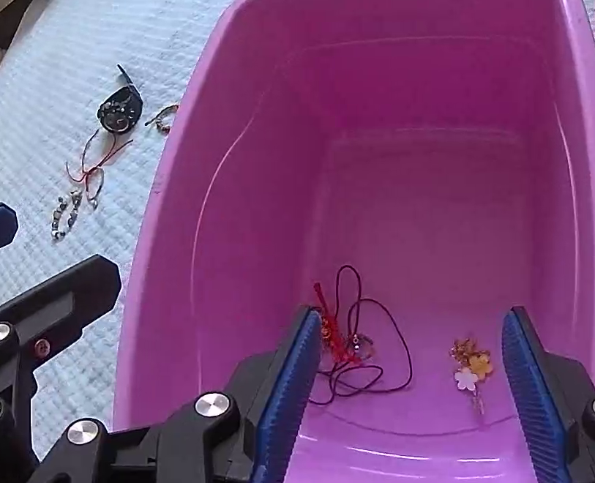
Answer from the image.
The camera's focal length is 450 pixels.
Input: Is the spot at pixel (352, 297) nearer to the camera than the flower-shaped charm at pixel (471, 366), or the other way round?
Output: The flower-shaped charm at pixel (471, 366), by the look of it.
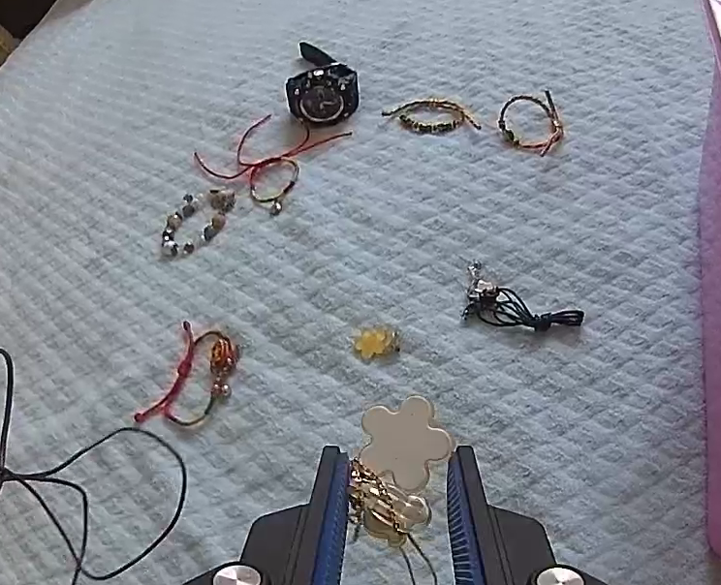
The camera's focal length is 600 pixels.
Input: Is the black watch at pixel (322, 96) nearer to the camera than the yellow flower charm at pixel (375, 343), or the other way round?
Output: The yellow flower charm, by the look of it.
